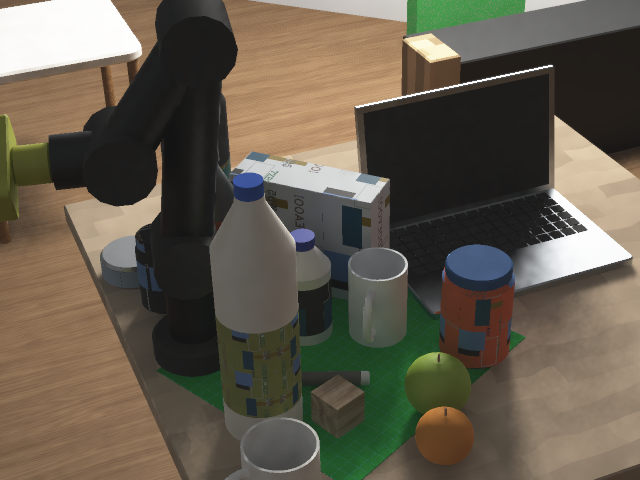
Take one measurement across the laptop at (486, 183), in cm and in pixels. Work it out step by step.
Actual size ≈ 30.2 cm
Edges: (459, 84), (518, 295)
Size in pixels = √((518 − 459)² + (295 − 84)²) = 219 px
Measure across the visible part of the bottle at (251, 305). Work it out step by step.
Actual size ≈ 8.4 cm
Edges: (215, 308), (297, 303)
Size in pixels = √((297 − 215)² + (308 − 303)²) = 82 px
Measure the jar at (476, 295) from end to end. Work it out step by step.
Actual size ≈ 14.5 cm
Edges: (474, 368), (479, 245)
Size in pixels = √((479 − 474)² + (368 − 245)²) = 123 px
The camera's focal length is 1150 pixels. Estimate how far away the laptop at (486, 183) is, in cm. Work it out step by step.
Distance = focal length × actual size / size in pixels = 1150 × 30.2 / 219 = 158.6 cm
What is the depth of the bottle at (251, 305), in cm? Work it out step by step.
Distance = focal length × actual size / size in pixels = 1150 × 8.4 / 82 = 117.8 cm
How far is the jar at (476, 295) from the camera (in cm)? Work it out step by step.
Distance = focal length × actual size / size in pixels = 1150 × 14.5 / 123 = 135.6 cm
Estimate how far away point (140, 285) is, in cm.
146.0
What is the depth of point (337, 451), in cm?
125.3
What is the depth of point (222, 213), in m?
1.417
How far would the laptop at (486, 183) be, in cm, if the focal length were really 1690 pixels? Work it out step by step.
Distance = focal length × actual size / size in pixels = 1690 × 30.2 / 219 = 233.1 cm
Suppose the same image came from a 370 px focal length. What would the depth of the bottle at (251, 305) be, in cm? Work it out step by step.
Distance = focal length × actual size / size in pixels = 370 × 8.4 / 82 = 37.9 cm
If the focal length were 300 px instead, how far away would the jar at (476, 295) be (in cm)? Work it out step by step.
Distance = focal length × actual size / size in pixels = 300 × 14.5 / 123 = 35.4 cm
